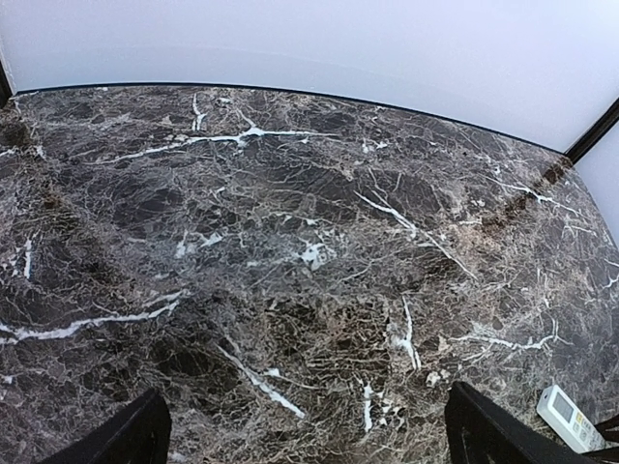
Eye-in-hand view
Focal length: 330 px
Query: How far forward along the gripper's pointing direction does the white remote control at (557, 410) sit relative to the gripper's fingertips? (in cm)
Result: approximately 9.2cm
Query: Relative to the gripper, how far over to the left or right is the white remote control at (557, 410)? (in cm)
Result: 28.1cm right
